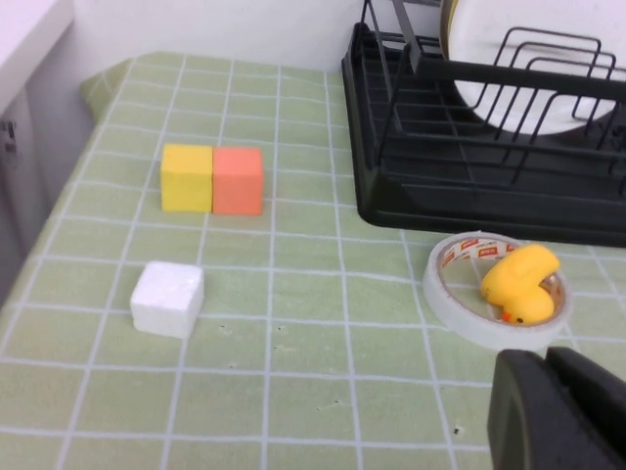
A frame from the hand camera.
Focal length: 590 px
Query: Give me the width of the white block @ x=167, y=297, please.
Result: ~4.1 centimetres.
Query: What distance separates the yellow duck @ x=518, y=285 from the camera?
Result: ~38.1 centimetres.
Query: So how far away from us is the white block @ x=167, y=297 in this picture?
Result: ~35.0 centimetres.
